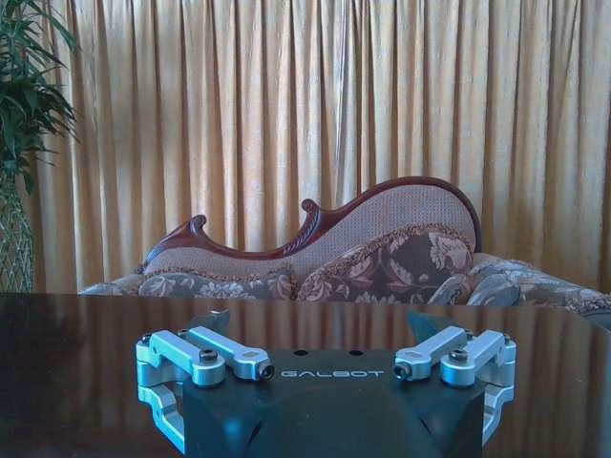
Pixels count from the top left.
Camera-to-surface at (431,102) range? -> The distance between the lens and the surface at (431,102) is 2.27 m.
What's the range from the camera to the surface at (38,185)? -> The surface at (38,185) is at a depth of 2.48 m.
what depth is the surface at (422,26) at -> Along the camera's viewing axis, the surface at (422,26) is 2.23 m out.
